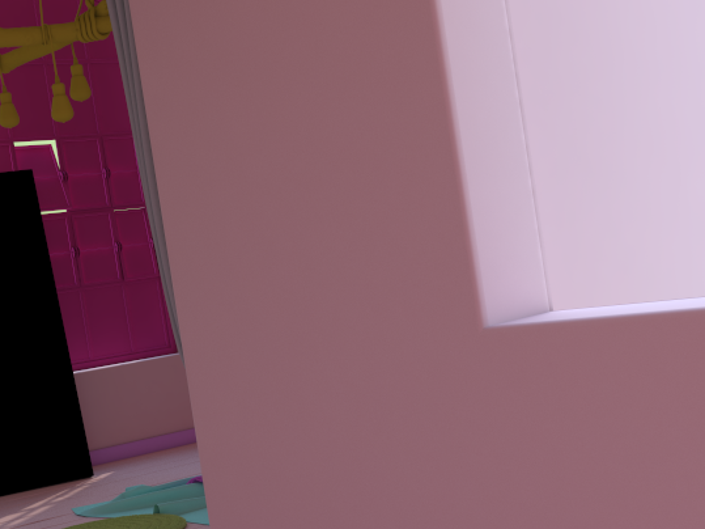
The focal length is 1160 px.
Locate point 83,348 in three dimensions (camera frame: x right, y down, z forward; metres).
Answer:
(-2.06, 0.64, 8.71)

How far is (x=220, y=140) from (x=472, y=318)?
1.14 metres

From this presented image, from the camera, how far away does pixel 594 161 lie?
319 centimetres

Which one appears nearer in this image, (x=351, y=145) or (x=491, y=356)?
(x=491, y=356)

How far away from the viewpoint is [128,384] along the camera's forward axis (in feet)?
28.5

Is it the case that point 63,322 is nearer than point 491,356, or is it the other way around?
point 491,356

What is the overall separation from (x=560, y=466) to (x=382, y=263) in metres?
0.71

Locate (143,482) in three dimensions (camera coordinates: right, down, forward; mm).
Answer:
(-1329, 1387, 7246)

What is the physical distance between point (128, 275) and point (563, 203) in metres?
6.32

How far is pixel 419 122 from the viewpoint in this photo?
2862 millimetres

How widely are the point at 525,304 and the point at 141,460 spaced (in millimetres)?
5973

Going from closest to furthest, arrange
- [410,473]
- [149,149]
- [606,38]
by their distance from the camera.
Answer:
1. [410,473]
2. [606,38]
3. [149,149]

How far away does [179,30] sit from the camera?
12.0 feet

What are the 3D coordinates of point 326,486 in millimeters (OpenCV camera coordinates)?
(-75, 638, 3319)

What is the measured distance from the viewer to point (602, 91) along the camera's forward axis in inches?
127

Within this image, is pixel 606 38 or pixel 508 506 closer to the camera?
pixel 508 506

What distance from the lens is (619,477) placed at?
251 centimetres

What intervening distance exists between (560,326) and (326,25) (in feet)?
3.45

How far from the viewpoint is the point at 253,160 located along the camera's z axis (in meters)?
3.42

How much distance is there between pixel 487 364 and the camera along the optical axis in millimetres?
2771

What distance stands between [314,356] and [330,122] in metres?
0.66

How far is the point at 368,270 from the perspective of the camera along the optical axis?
3070mm

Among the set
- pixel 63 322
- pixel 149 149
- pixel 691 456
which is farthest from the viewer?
pixel 63 322
